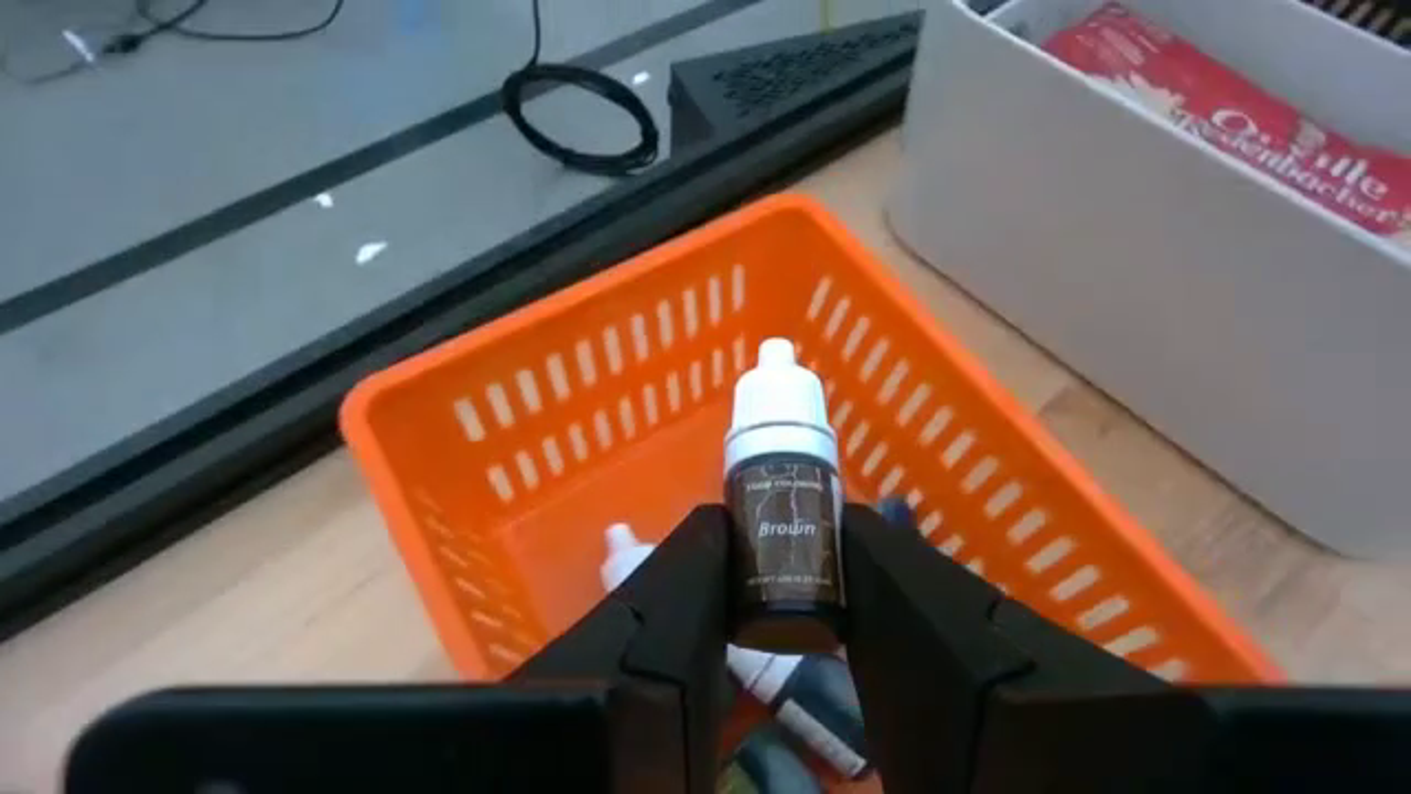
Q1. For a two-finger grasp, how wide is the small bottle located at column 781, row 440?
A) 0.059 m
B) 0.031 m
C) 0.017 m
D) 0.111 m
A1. C)

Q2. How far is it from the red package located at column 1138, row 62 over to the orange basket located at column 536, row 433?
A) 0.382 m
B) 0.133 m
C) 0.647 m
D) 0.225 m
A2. D)

